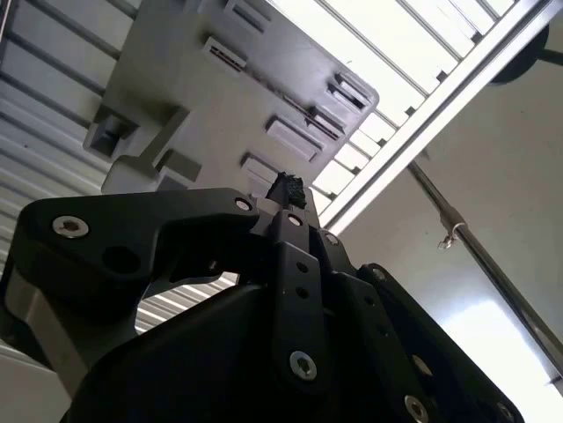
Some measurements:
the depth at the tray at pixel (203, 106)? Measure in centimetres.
32.9 cm.
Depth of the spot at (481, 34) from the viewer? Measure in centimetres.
30.4 cm.
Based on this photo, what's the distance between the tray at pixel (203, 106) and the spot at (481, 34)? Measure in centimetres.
25.8 cm.
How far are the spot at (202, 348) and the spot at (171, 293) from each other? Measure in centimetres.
43.7 cm.
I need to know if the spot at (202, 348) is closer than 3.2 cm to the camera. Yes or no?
No.
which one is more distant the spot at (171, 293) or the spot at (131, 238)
The spot at (171, 293).
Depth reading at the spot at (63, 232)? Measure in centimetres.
6.8 cm.
